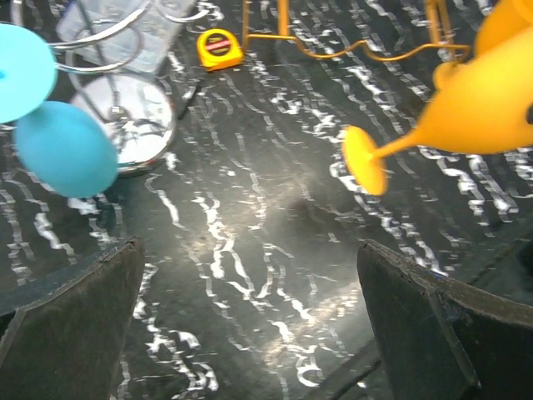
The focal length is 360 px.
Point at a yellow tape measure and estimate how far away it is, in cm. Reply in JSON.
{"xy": [221, 54], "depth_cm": 51.7}
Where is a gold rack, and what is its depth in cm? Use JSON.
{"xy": [282, 35], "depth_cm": 50.1}
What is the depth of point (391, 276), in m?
0.11
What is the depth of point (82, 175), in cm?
34.5
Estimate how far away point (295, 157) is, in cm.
51.1
